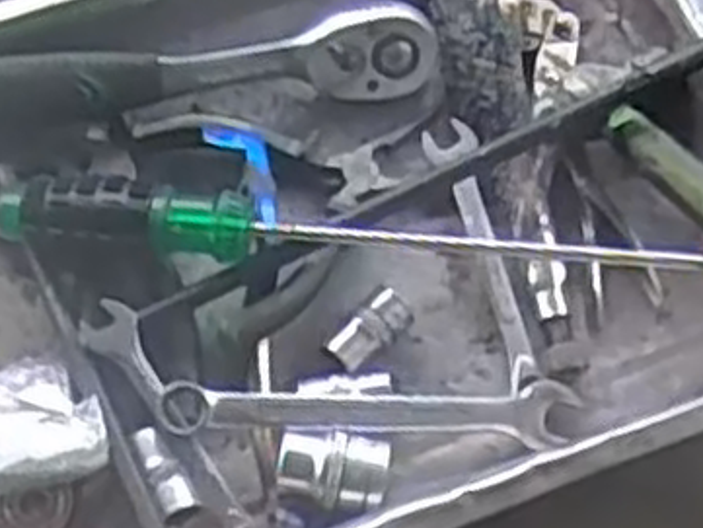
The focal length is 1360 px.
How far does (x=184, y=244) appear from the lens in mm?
567

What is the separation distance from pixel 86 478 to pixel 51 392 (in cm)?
4.1

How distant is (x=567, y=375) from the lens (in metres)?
0.570

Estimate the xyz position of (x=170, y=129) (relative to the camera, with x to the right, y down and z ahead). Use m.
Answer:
(-0.082, -0.061, 0.613)

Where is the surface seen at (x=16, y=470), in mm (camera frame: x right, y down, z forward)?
(-132, 82, 532)

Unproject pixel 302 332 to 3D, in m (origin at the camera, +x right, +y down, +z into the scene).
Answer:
(-0.021, 0.030, 0.590)

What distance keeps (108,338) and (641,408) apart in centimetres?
22.4

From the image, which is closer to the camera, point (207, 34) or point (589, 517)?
point (589, 517)

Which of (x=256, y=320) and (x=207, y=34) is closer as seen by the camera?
(x=256, y=320)

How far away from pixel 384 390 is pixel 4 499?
0.161 m

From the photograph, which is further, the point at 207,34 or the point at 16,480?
the point at 207,34

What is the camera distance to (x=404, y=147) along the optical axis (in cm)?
63.7

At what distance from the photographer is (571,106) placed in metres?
0.591

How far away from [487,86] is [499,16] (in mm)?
46

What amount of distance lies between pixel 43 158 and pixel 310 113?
12.6 cm

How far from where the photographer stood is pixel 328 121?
64.5 cm

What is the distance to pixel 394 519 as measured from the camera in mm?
513

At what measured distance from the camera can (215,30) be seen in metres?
0.641

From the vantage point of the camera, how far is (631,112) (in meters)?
0.591

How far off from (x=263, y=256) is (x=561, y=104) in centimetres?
14.6

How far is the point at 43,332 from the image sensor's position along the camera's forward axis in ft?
1.943
